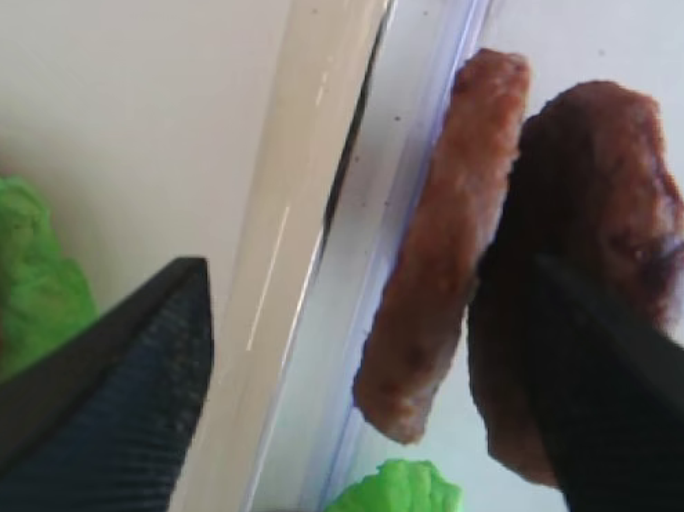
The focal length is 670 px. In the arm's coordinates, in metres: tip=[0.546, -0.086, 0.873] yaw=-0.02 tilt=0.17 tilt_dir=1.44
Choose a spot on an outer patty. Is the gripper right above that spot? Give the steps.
Outer patty: at (418, 322)
Going straight down, the gripper lands at: (366, 300)
Gap right in the picture ≈ 0.009 m
Gap up in the picture ≈ -0.001 m
Picture right, in the arm's axes = (cos(yaw), sin(yaw)) = (cos(-0.02), sin(-0.02)) = (1.000, -0.020)
Picture up, in the arm's axes = (-sin(yaw), cos(yaw)) = (0.020, 1.000)
Move = gap right * picture right + gap up * picture up = 0.009 * (1.000, -0.020) + (-0.001) * (0.020, 1.000) = (0.009, -0.001) m
Target = tip + move = (0.546, -0.086) + (0.009, -0.001) = (0.555, -0.087) m
Length of the move = sqrt(0.009^2 + (-0.001)^2) = 0.009 m
Lined up (within 0.02 m)? 0.009 < 0.02, so yes
